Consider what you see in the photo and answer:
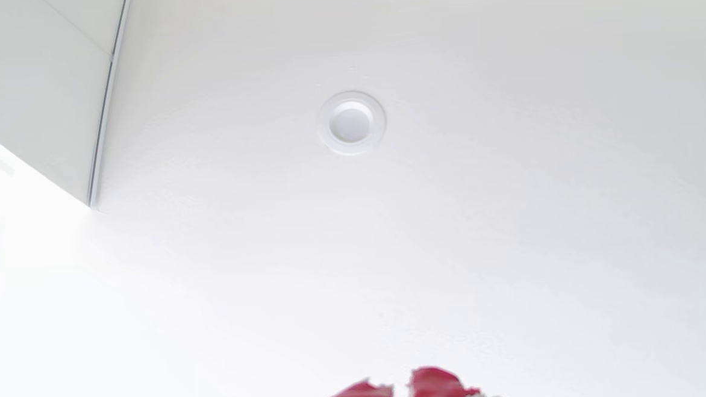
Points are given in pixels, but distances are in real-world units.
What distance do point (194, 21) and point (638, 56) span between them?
0.417 meters

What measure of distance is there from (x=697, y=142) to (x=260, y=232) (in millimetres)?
392

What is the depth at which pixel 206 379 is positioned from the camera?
0.587 meters

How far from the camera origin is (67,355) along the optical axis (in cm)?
60.6

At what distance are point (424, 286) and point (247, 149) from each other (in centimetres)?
19.1

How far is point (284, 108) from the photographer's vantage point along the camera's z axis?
0.642 meters

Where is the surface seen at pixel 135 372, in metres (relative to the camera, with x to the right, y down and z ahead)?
(-0.184, 0.146, 0.595)

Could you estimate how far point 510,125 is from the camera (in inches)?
24.25

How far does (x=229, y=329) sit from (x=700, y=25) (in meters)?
0.520

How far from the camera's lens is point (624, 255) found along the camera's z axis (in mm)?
577

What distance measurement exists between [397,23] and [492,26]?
86mm

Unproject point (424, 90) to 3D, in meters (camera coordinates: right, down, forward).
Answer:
(0.062, -0.093, 0.633)

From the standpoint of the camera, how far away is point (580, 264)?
57.9 centimetres

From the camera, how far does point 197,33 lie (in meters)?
0.676

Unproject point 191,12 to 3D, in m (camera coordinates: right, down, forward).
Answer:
(-0.155, -0.181, 0.684)

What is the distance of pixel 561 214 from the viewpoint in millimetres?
592

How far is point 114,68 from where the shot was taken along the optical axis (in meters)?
0.676

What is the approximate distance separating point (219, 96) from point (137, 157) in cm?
9.2
